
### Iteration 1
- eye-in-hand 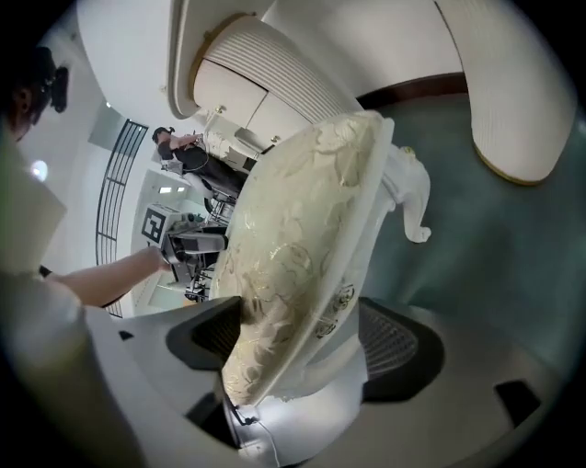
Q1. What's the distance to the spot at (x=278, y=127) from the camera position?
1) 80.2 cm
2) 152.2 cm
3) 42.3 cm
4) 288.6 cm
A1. 3)

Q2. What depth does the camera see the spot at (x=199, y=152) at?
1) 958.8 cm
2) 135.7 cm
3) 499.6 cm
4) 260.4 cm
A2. 2)

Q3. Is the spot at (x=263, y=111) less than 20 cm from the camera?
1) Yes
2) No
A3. 2)


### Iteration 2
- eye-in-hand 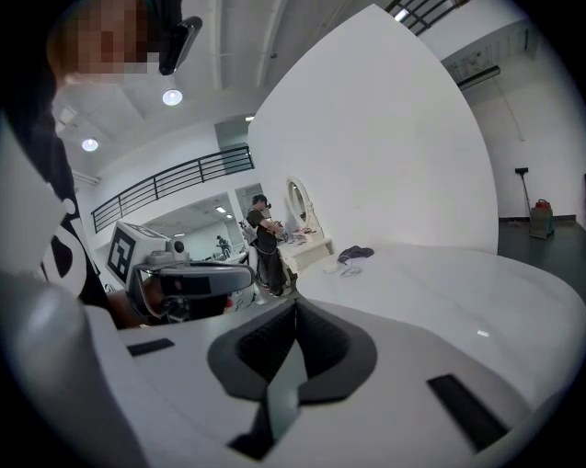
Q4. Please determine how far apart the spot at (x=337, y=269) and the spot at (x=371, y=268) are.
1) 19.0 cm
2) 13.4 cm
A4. 1)

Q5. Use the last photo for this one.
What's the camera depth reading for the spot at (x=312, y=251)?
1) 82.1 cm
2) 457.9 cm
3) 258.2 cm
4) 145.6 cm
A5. 4)

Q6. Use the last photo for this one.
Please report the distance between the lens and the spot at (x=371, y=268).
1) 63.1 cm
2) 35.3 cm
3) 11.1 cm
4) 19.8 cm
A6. 1)

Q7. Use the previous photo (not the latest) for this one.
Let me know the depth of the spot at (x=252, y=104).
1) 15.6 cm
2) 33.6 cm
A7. 2)

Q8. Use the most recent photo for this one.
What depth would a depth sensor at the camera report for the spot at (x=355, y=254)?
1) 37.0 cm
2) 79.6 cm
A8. 2)

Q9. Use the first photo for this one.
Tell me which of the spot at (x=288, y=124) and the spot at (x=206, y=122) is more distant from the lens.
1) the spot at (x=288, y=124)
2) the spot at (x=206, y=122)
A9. 2)

